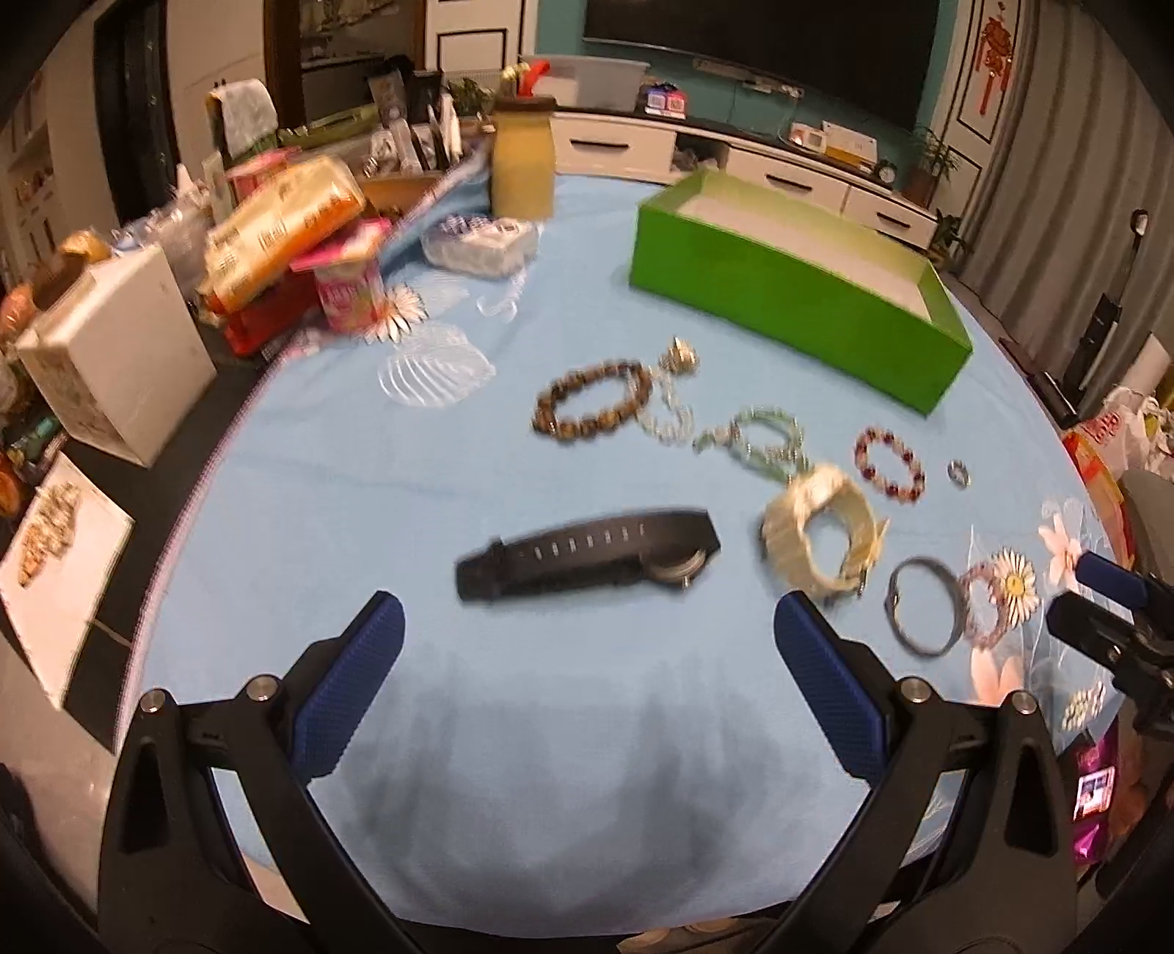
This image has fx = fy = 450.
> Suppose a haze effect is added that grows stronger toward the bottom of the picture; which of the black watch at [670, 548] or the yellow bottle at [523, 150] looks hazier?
the black watch
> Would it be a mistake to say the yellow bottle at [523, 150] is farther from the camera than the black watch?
no
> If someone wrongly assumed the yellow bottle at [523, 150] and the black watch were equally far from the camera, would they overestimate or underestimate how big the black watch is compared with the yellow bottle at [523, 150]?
overestimate
